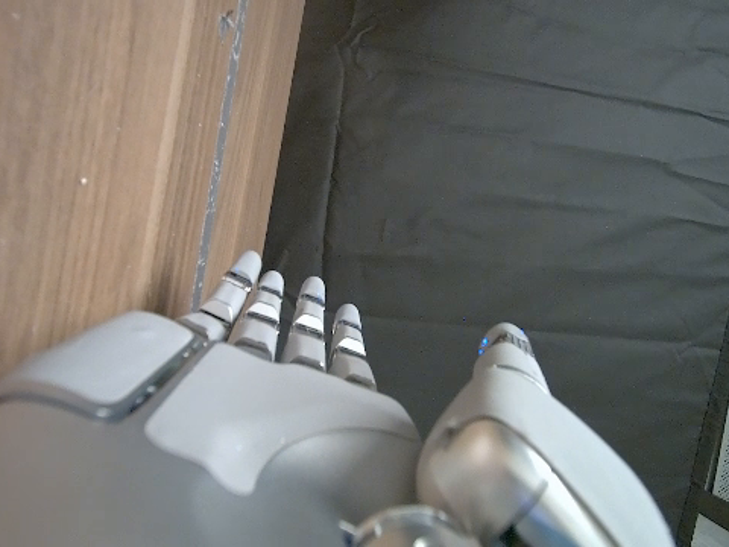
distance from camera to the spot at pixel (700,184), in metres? 0.590
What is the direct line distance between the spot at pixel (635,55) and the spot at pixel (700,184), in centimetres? 21.9
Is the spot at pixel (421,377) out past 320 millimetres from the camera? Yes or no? Yes.
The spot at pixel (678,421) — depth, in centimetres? 62.1
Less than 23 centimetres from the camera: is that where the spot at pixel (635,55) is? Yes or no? No.
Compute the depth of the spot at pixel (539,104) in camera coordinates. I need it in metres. 0.556
